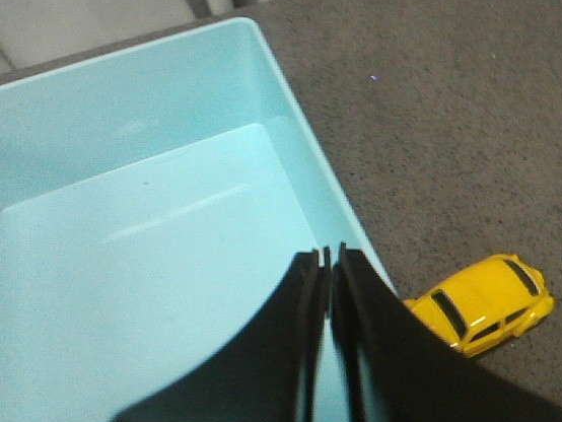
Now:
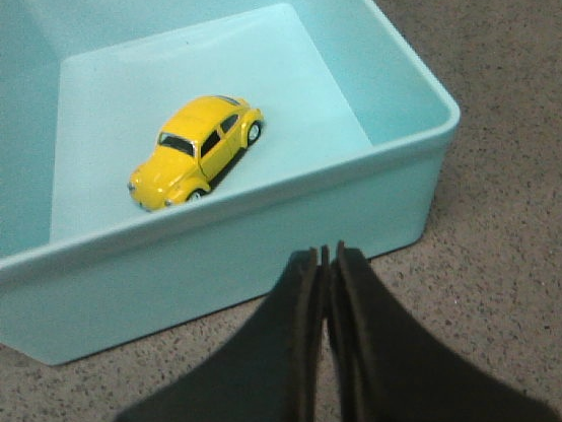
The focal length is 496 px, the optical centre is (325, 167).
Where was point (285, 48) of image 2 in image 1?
[261, 190]
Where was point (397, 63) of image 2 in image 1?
hidden
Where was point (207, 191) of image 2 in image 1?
out of view
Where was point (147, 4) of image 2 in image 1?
[100, 144]
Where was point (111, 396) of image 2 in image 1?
out of view
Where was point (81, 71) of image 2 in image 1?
[26, 226]
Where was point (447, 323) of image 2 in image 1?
out of view
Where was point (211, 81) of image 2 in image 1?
[178, 242]
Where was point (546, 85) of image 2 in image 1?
[554, 251]
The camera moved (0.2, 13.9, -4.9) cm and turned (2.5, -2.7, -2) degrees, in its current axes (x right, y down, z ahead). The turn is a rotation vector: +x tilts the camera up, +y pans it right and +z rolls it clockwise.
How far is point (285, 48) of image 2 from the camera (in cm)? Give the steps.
Match in image 1: (261, 190)
Lens distortion: small
With the camera's turn undone = (261, 190) rotated by (-2.5, 2.7, 2) degrees = (283, 210)
Disparity in y = 210 - 48 = 162 px
Pixels from centre = 210 - 167 = 43 px
Depth = (focal length * move down - pixels from centre * move ahead) / disparity = (496 * 13.9 - 43 * (-4.9)) / 162 = (6894.4 - (-210.7)) / 162 = 7105.1 / 162 = 43.9 cm
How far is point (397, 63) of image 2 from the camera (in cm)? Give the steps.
Match in image 1: hidden, so can't triangulate
Depth by eye: about 26.6 cm
